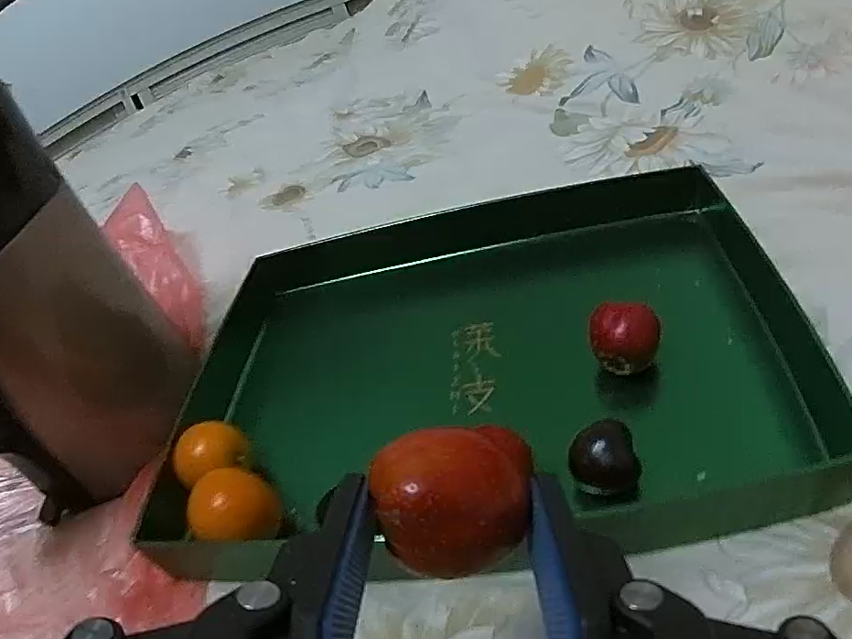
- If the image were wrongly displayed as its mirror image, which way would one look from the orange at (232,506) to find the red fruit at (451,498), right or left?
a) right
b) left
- b) left
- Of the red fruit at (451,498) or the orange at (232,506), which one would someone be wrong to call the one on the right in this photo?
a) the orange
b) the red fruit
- a) the orange
